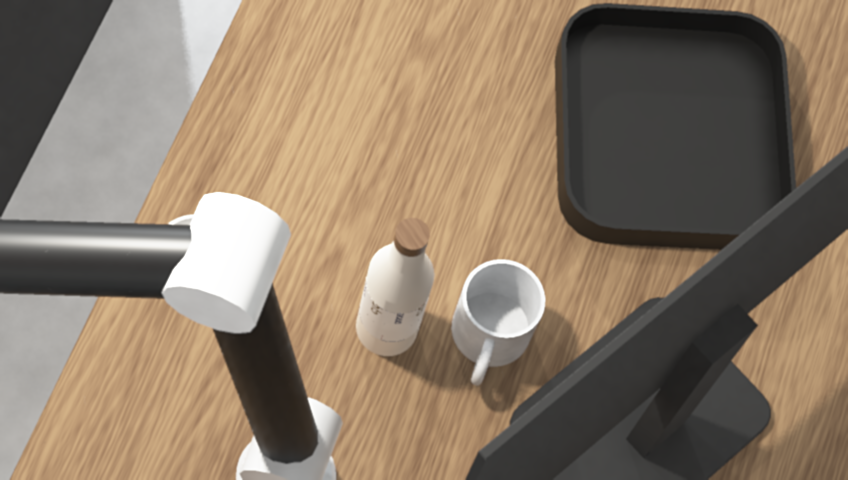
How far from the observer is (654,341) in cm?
151.4

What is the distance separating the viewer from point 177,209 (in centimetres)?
198.2

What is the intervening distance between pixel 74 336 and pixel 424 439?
0.964m

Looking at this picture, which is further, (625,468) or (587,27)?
(587,27)

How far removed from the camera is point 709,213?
2.043m

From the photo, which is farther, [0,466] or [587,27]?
[0,466]

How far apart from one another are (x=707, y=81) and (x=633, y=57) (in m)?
0.081

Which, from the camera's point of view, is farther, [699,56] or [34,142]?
[34,142]

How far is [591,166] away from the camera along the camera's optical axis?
2.049 m

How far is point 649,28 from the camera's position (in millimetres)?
2120

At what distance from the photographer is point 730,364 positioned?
1.974 meters

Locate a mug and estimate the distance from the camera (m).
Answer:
[497, 314], 1.973 m

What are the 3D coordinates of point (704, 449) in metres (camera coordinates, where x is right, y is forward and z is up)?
(0.269, 1.936, -0.201)

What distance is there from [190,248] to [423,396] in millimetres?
559

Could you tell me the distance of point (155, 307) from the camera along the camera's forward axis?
194.0 cm

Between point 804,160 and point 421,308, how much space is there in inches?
18.80

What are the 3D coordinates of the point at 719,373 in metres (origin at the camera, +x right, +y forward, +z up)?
(0.262, 1.793, -0.118)

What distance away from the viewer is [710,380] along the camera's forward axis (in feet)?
5.850
